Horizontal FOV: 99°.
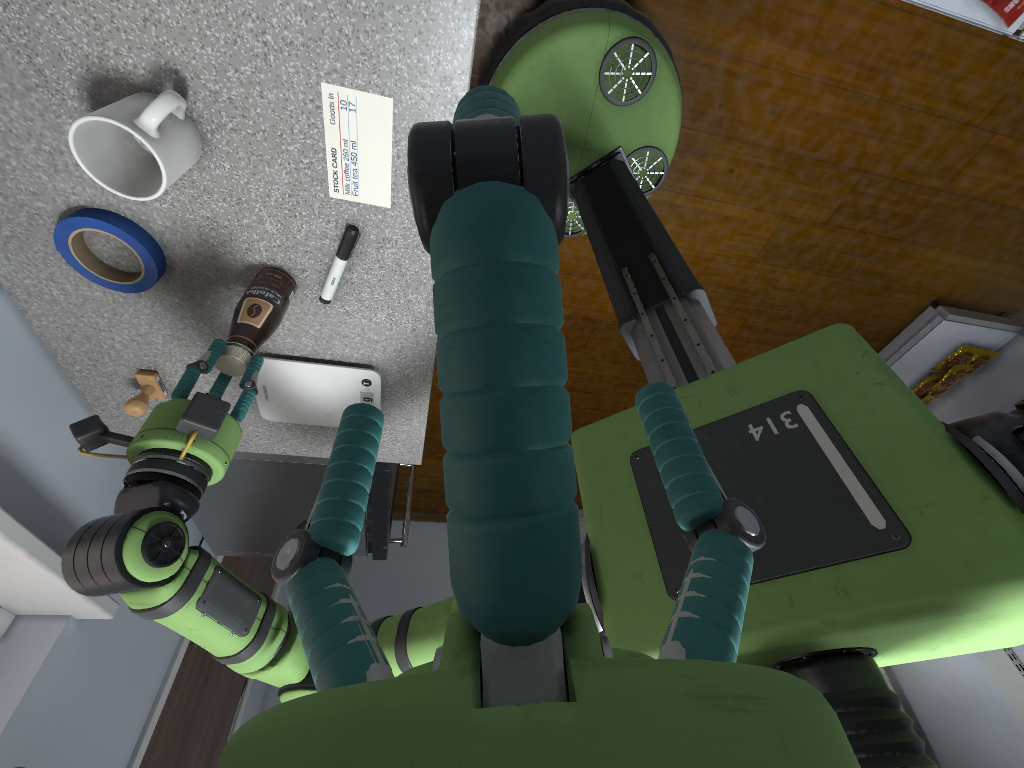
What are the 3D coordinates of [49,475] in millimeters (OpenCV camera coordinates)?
(-792, 157, 754)

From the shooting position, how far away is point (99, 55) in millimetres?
451

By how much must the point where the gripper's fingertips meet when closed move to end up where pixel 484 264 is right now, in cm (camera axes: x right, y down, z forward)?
(0.0, 0.2, -9.1)

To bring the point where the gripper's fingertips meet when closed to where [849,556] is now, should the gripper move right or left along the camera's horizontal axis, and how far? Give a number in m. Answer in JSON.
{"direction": "right", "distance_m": 0.220}

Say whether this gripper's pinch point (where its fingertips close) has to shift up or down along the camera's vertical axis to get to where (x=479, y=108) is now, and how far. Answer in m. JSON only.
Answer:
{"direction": "up", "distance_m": 0.032}

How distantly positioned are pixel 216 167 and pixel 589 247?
4.294ft

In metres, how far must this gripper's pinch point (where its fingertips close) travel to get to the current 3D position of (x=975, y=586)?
0.314

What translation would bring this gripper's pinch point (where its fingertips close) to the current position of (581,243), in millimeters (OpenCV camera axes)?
(260, -506, 1498)

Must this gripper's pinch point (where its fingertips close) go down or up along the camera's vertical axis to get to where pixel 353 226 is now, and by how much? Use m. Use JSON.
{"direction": "up", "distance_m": 0.197}

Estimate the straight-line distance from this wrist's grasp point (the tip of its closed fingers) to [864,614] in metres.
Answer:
0.296

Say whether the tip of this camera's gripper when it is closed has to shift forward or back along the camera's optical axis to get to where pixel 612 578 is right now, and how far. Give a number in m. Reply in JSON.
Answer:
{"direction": "forward", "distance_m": 0.227}

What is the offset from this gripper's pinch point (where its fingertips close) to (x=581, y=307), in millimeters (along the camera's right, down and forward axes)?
(293, -306, 1710)

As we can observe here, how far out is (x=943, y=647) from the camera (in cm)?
31.2

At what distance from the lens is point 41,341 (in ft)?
2.326

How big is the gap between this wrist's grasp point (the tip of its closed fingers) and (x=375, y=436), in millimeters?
53

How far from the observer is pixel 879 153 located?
4.765 ft

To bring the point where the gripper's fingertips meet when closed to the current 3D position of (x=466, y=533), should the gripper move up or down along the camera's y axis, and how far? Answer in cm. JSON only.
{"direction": "down", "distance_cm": 2.8}

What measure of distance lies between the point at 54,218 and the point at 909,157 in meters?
2.183

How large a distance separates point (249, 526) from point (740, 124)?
1890mm

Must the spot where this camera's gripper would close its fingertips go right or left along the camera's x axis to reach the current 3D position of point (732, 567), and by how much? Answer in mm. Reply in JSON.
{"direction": "right", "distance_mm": 54}
